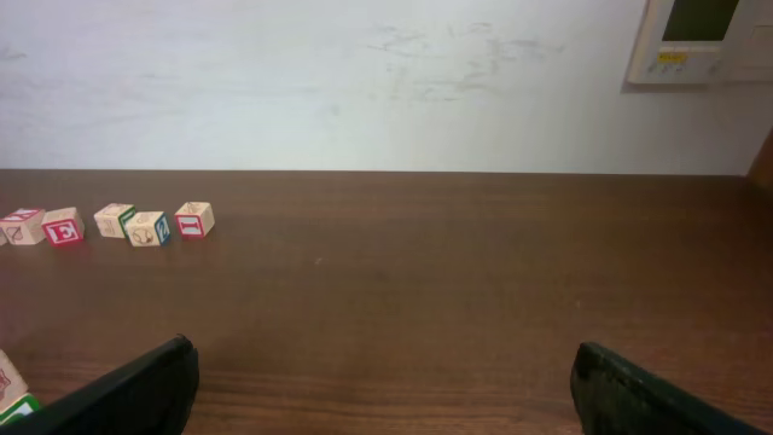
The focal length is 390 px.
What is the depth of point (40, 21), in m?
0.530
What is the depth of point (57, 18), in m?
0.528
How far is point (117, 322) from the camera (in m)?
0.342
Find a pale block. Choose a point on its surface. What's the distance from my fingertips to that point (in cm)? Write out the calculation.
Where the fingertips would meet: pixel (382, 360), depth ≈ 9.5 cm
Pale block: pixel (111, 218), depth ≈ 44.4 cm
Ahead = object depth − fingertip depth = 44.4 − 9.5 = 34.9 cm
Right of the fingertips ≈ -31.0 cm
Down from the fingertips ≈ -3.3 cm
Total distance = √(ahead² + right² + down²) = √(34.9² + (-31.0)² + (-3.3)²) = 46.8 cm
